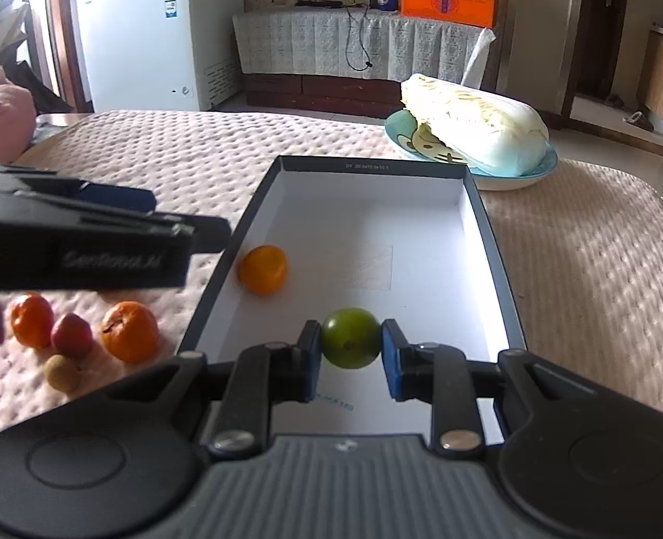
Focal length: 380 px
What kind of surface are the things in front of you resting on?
They are on a surface covered with a pale pinkish, quilted cloth.

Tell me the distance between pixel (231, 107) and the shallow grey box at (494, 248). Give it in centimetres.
Best guess: 193.7 cm.

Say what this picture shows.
Your gripper is holding a round green fruit over a shallow, dark-rimmed box that has an orange fruit in it, with more produce around it.

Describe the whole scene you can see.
Your black gripper holds a green fruit above a shallow box with a pale inside and dark rim, where an orange fruit already lies. Several small fruits or similar items sit on the quilted cloth to the left, next to part of another black device, and a pale cabbage rests on a dish behind the box to the right. In the background are a white appliance, a cloth-covered piece of furniture with an orange box on top, and a doorway.

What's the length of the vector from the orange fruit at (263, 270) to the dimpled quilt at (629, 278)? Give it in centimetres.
Looks like 30.6 cm.

